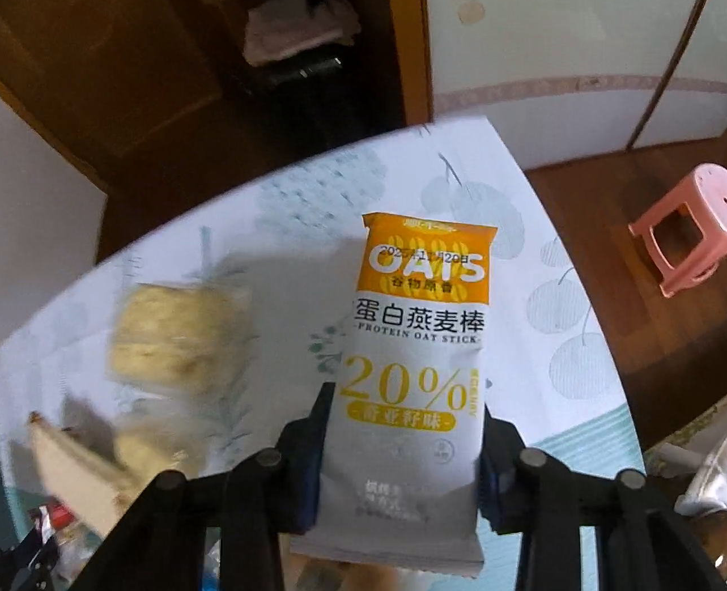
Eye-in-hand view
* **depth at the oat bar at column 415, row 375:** 3.8 in
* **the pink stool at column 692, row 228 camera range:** 28.6 in
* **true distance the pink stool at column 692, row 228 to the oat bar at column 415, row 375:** 49.0 in
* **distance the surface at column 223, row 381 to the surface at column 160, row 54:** 48.1 in
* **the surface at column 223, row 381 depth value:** 7.2 in
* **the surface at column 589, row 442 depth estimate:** 5.3 in
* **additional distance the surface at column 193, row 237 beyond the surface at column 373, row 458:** 5.4 in
